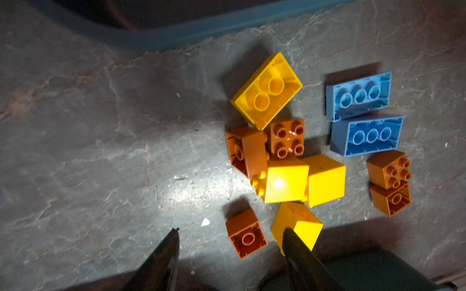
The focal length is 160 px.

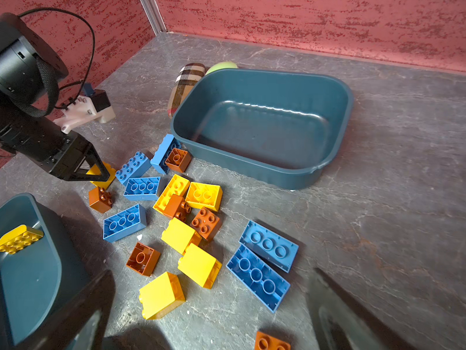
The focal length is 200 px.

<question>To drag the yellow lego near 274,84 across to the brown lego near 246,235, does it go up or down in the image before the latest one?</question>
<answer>Down</answer>
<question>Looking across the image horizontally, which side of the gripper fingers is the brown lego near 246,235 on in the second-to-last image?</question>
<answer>Right</answer>
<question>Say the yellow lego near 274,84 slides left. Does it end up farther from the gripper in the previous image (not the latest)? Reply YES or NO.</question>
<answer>NO</answer>
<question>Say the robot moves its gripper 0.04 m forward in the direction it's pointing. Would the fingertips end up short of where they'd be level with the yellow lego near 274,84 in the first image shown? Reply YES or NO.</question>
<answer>YES</answer>
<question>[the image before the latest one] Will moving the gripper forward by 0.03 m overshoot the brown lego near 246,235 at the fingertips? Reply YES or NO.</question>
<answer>NO</answer>
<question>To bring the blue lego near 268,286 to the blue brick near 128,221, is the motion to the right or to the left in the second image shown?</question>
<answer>Left</answer>
